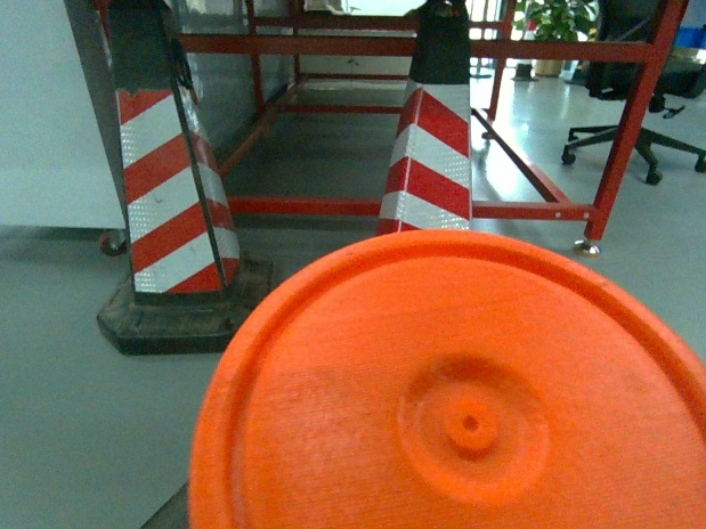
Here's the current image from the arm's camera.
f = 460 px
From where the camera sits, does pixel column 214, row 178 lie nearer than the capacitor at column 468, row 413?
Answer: No.
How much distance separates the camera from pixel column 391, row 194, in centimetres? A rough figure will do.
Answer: 100 centimeters.
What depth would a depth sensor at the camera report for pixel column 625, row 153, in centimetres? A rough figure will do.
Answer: 121 centimeters.
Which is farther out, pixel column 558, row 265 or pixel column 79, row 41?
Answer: Pixel column 79, row 41.
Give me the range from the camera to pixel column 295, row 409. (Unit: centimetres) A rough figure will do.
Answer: 8 centimeters.
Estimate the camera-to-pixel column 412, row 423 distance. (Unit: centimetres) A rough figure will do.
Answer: 8 centimeters.
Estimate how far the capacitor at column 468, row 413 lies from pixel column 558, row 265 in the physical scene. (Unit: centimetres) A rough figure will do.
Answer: 3 centimeters.
